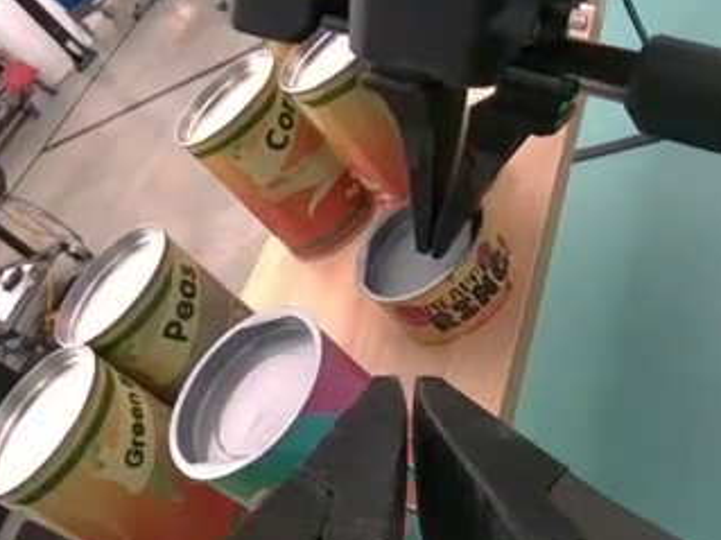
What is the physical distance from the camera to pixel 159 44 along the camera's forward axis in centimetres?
494.2

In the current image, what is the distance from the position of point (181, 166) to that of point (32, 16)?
2.73 meters

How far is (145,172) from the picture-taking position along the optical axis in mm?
3621

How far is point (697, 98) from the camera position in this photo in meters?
0.23

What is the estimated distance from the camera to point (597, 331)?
0.46m

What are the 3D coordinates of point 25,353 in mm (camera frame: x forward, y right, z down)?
(2978, -1384, 346)

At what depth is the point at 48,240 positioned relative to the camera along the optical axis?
11.653 ft

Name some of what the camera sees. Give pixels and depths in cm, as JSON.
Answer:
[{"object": "short orange can", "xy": [439, 281], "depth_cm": 29.4}]

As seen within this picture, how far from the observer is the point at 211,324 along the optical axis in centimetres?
32.1

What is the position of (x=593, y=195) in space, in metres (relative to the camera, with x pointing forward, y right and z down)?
(0.533, 0.168, -0.054)

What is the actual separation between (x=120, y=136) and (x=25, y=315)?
1.46 metres

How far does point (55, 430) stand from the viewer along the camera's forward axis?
0.871 feet

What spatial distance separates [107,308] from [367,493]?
0.880 ft

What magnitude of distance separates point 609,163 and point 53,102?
5645 mm

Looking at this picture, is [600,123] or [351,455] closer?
[351,455]

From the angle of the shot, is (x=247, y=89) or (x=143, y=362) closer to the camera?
(x=143, y=362)

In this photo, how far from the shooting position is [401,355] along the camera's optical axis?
0.33m

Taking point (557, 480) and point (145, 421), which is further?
point (145, 421)
